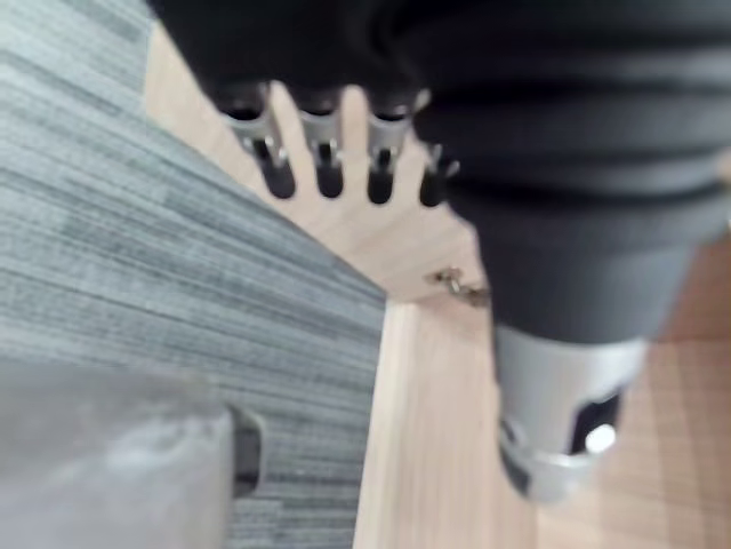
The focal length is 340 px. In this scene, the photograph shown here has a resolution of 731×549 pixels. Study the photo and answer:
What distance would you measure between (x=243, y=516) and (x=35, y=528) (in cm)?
40.9

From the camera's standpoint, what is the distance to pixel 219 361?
40.5 cm

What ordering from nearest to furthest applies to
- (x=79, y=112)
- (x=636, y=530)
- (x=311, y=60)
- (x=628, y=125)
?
(x=628, y=125)
(x=311, y=60)
(x=79, y=112)
(x=636, y=530)

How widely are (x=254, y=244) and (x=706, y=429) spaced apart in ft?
2.28

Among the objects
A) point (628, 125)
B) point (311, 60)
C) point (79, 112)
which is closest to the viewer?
point (628, 125)

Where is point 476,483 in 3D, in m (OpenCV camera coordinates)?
(0.161, 0.314, 0.530)

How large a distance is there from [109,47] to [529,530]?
933 millimetres

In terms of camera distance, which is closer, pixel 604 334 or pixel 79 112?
pixel 604 334

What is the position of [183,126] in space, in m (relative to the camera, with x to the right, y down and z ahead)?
(-0.205, -0.166, 0.372)

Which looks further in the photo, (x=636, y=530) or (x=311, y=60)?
(x=636, y=530)

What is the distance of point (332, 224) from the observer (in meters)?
0.43

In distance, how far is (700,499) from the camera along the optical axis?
458mm

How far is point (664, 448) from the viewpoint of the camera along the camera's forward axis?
0.51 metres

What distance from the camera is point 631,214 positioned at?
0.04 metres

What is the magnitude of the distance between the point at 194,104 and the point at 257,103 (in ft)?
1.01

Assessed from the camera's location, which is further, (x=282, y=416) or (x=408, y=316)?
(x=408, y=316)

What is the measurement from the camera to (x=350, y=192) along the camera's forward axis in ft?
1.22

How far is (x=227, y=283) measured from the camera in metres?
0.43

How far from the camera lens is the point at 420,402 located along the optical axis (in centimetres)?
50.4

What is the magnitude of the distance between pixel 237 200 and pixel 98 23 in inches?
10.06

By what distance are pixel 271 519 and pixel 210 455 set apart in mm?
407

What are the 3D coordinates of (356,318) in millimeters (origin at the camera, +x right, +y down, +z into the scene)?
(-26, 59, 544)

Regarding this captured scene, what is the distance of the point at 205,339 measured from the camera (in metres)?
0.40
